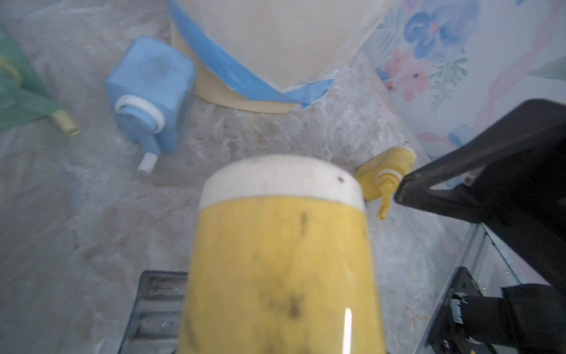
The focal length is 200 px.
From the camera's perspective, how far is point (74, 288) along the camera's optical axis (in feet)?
0.507

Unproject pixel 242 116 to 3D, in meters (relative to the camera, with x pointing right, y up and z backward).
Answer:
(-0.053, 0.087, -0.289)

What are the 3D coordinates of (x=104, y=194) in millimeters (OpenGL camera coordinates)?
(-162, -12, -184)

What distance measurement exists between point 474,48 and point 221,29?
0.572m

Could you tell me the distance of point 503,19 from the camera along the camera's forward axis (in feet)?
1.308

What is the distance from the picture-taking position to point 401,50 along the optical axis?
54.4cm

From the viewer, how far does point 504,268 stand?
491 millimetres

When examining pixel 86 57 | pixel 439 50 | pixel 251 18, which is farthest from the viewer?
pixel 439 50

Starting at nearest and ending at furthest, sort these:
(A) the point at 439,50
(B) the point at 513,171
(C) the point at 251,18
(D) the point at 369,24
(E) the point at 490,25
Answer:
(B) the point at 513,171 → (C) the point at 251,18 → (D) the point at 369,24 → (E) the point at 490,25 → (A) the point at 439,50

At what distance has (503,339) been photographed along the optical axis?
288mm

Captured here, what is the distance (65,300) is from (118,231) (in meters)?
0.054

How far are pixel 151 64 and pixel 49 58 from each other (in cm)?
14.0

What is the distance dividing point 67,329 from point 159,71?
197 mm

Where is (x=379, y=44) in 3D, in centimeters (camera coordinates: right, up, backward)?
(29.6, 37.1, -58.1)

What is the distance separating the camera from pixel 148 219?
0.193 metres

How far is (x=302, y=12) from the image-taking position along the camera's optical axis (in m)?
0.150

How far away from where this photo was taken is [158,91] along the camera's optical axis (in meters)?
0.158

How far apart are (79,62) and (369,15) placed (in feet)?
0.973

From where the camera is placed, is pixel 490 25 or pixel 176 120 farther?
pixel 490 25

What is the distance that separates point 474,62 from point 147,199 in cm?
67.6

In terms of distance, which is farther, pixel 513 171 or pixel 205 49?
pixel 205 49

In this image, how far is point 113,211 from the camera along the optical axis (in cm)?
18.2

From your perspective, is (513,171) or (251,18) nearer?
(513,171)
